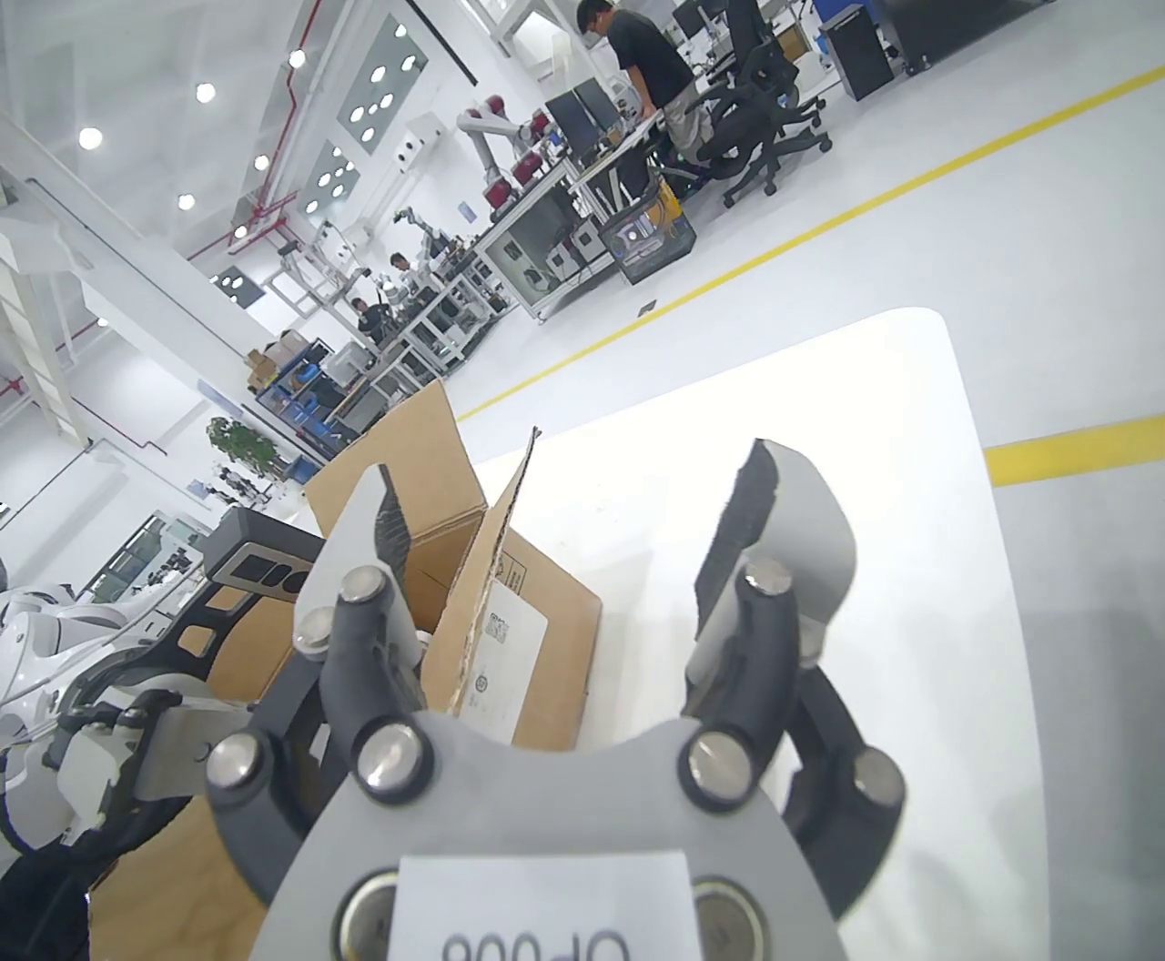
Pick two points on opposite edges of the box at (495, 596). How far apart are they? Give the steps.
Real span ≈ 32.5 cm
Edge pixels: (384, 417), (577, 729)
Span in the image = √((577 − 384)² + (729 − 417)²) = 367 px
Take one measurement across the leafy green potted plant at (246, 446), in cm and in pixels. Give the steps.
Real span ≈ 97.0 cm
Edge pixels: (207, 427), (286, 466)
Span in the image = √((286 − 207)² + (466 − 427)²) = 88 px
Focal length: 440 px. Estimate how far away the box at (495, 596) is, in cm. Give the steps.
Distance from the camera = focal length × real span / span in the image = 440 × 32.5 / 367 = 39.0 cm
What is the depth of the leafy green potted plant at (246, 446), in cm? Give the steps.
Distance from the camera = focal length × real span / span in the image = 440 × 97.0 / 88 = 485.0 cm
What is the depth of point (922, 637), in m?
0.238
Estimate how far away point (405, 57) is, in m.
4.758
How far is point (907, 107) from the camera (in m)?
1.940
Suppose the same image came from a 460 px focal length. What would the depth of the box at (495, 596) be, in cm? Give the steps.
Distance from the camera = focal length × real span / span in the image = 460 × 32.5 / 367 = 40.7 cm
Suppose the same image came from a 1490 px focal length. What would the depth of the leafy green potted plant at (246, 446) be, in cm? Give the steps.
Distance from the camera = focal length × real span / span in the image = 1490 × 97.0 / 88 = 1642.4 cm
